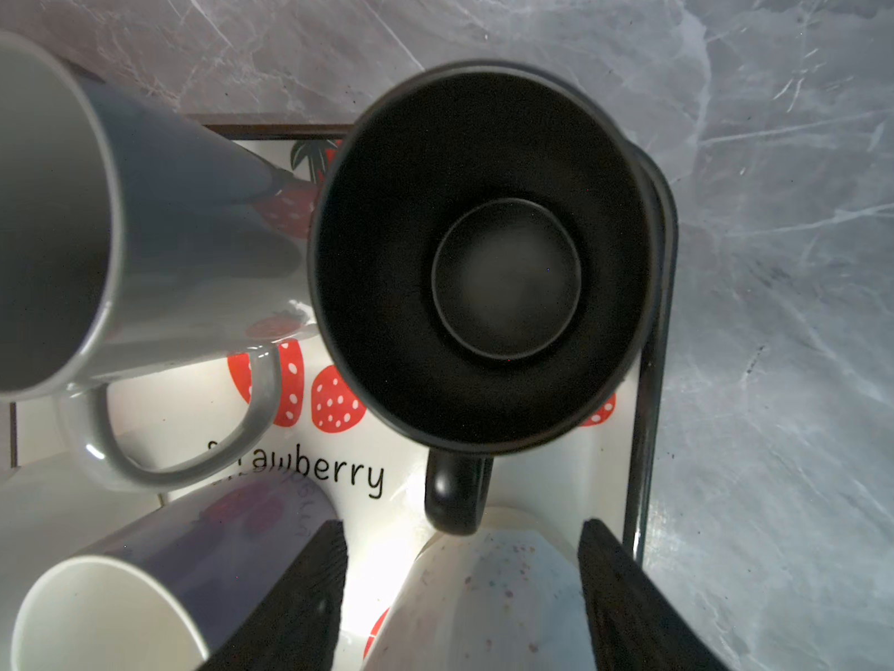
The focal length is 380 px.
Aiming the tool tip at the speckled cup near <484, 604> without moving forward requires 6 millimeters right and 37 millimeters down.
